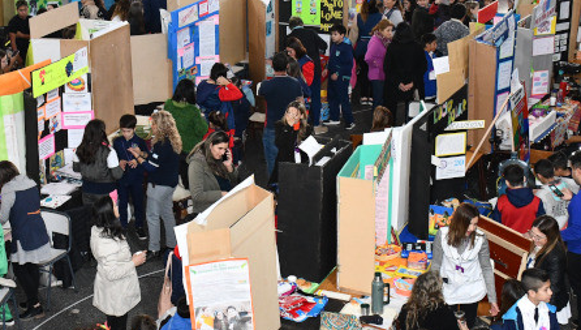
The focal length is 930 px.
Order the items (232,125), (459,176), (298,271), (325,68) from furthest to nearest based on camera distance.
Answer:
(325,68)
(232,125)
(459,176)
(298,271)

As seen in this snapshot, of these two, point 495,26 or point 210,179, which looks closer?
point 210,179

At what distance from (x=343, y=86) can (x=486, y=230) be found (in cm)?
474

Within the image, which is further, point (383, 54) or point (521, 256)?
point (383, 54)

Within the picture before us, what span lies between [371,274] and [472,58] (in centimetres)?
367

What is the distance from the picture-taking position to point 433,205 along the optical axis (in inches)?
334

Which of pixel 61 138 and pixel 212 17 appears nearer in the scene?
pixel 61 138

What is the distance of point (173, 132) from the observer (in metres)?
8.41

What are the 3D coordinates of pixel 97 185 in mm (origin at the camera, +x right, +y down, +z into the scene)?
(-1820, 198, 8660)

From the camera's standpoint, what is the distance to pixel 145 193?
30.3ft

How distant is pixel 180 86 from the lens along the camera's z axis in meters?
9.07

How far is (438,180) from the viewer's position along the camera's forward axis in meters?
8.67

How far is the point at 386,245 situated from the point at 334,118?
4.82 m

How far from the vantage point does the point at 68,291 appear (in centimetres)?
838

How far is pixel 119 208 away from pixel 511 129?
13.2ft

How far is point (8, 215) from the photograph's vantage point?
754cm

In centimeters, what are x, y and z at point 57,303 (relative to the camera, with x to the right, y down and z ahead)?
(-207, 123, 819)

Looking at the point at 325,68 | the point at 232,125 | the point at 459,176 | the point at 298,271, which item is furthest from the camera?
the point at 325,68

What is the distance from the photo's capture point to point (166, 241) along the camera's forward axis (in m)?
8.99

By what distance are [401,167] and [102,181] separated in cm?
283

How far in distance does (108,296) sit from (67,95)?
279cm

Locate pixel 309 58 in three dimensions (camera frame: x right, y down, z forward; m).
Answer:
(0.23, -1.29, 11.18)

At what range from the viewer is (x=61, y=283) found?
8.42 m
